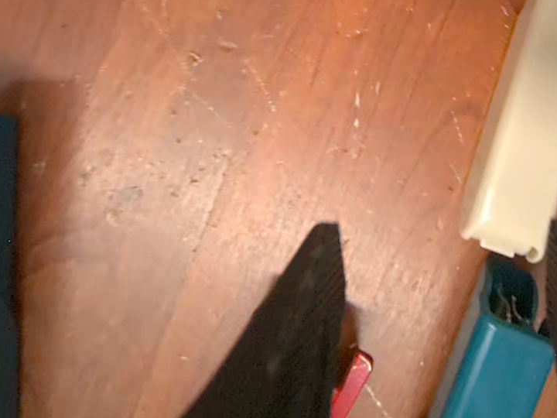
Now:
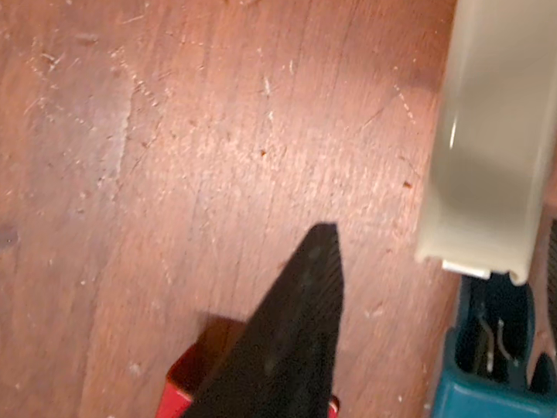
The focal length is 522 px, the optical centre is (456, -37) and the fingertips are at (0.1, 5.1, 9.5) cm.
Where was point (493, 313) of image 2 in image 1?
[508, 291]
